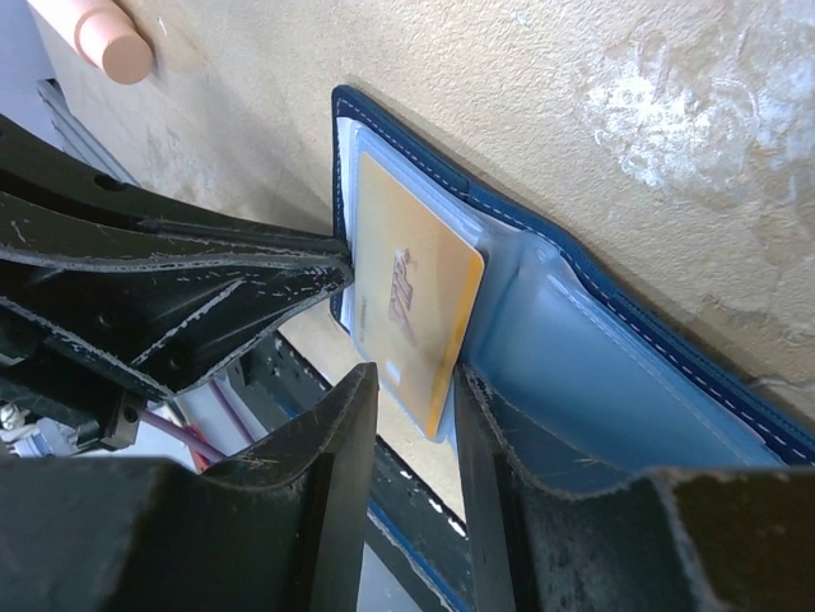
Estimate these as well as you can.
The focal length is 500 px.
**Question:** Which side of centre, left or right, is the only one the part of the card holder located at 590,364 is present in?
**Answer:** Right.

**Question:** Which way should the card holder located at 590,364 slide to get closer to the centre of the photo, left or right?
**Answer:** Left.

